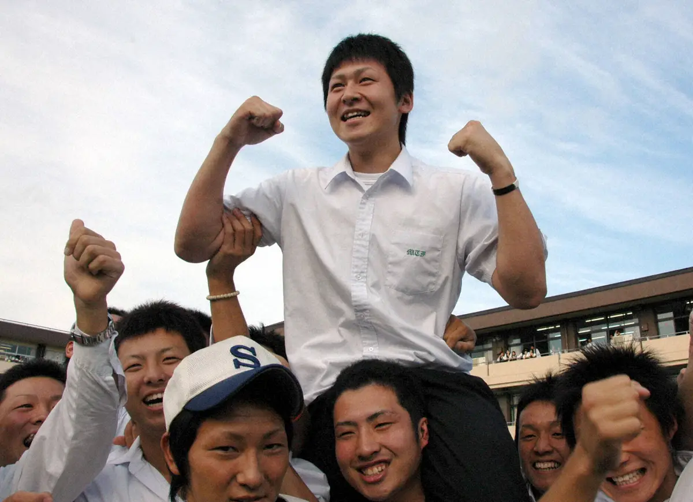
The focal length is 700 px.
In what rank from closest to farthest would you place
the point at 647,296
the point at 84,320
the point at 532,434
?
1. the point at 84,320
2. the point at 532,434
3. the point at 647,296

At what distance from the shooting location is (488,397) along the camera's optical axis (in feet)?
8.87

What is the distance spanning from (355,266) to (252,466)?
3.11 feet

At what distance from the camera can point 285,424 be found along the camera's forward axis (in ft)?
7.66

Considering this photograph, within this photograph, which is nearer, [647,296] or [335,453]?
[335,453]

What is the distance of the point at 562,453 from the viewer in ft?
11.6

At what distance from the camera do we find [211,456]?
2115mm

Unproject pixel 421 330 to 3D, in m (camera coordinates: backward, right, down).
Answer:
(-2.71, 0.29, 0.31)

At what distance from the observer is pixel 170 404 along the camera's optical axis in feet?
7.36

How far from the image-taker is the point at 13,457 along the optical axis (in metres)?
3.65

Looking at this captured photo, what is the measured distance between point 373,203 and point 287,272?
0.46m

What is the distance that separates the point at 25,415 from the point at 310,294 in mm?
1841

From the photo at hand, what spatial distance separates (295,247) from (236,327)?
1.37ft

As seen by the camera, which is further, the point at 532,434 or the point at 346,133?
the point at 532,434

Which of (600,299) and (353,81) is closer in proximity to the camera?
(353,81)

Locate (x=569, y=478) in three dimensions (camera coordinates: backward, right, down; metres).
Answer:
(-2.00, 0.64, 0.65)

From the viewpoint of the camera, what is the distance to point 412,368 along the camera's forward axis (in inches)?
106

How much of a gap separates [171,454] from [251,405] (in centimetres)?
30

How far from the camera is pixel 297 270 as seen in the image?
9.56 ft

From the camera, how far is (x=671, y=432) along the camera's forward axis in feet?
9.07

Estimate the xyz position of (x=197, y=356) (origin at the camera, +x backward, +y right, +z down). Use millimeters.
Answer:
(-2309, -491, 348)

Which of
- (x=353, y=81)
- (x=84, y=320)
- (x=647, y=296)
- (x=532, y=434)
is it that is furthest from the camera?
(x=647, y=296)

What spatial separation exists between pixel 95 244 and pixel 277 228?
0.86 meters
